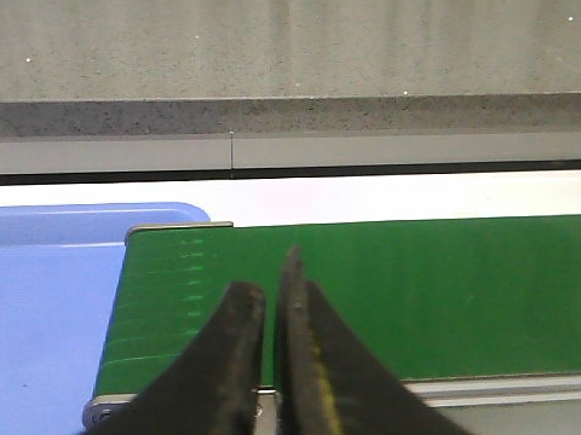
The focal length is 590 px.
less depth (the spot at pixel (266, 273) vs the spot at pixel (85, 294)): spot at pixel (266, 273)
less depth (the spot at pixel (280, 212) vs the spot at pixel (251, 376)): spot at pixel (251, 376)
less depth (the spot at pixel (103, 359) vs the spot at pixel (300, 204)): spot at pixel (103, 359)
